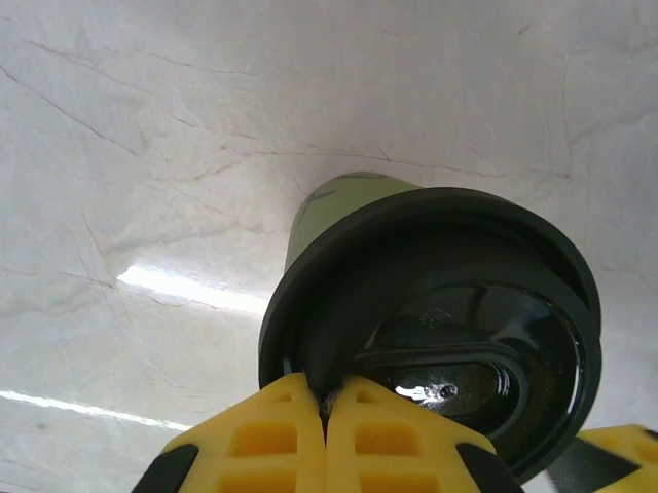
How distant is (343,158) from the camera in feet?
0.620

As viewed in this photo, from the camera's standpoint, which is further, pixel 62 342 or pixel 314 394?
pixel 62 342

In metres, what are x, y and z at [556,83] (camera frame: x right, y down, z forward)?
(0.110, -0.077, 0.188)

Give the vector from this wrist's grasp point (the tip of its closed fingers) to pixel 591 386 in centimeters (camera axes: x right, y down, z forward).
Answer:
(6.3, -0.2, 0.3)

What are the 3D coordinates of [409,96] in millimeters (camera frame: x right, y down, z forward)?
(39, -69, 182)

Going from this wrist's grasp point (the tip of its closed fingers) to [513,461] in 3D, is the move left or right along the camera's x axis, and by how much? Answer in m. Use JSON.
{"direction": "right", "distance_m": 0.048}

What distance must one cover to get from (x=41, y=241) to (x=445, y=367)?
186mm

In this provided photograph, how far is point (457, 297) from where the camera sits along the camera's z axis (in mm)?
84

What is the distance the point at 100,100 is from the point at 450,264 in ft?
0.529

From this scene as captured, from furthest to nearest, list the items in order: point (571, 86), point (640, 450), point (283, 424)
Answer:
point (571, 86) → point (640, 450) → point (283, 424)

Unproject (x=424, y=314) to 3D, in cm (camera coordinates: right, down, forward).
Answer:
(2.1, 1.4, 8.6)

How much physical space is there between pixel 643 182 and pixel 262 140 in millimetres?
201

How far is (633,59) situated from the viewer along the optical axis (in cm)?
18.8

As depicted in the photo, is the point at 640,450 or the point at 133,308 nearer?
the point at 640,450

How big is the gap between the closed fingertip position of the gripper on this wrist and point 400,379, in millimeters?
18

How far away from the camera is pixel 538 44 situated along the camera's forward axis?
181mm

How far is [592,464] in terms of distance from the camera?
0.439 feet

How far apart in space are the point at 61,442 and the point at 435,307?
0.800 ft

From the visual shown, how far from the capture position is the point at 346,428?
0.068 metres

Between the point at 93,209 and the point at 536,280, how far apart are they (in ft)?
0.594

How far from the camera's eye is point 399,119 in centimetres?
18.5

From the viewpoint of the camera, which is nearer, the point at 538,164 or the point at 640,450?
the point at 640,450

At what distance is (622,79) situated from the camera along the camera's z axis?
191mm

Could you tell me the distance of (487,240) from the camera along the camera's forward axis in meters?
0.086

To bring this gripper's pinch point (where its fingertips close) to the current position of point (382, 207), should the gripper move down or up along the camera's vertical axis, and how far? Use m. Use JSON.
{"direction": "up", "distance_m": 0.043}

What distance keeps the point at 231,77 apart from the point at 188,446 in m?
0.150

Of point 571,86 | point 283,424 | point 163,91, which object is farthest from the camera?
point 571,86
